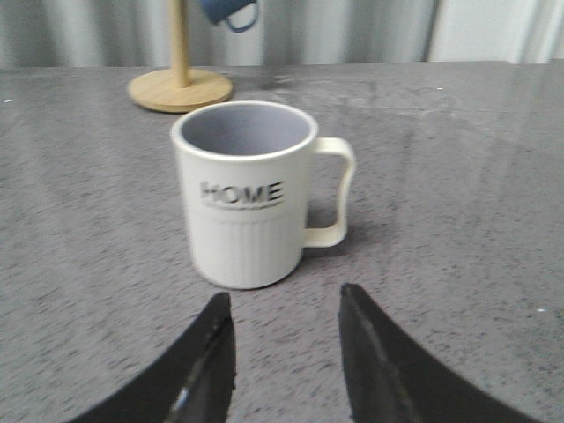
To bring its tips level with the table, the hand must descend 11.3 centimetres.
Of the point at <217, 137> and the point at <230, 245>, the point at <217, 137> is higher.
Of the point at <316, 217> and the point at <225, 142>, the point at <316, 217> is lower.
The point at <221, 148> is 6.9 centimetres above the table.
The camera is 20.4 centimetres above the table.
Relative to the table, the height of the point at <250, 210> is 6.4 centimetres.
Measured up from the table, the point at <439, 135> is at 0.0 centimetres.
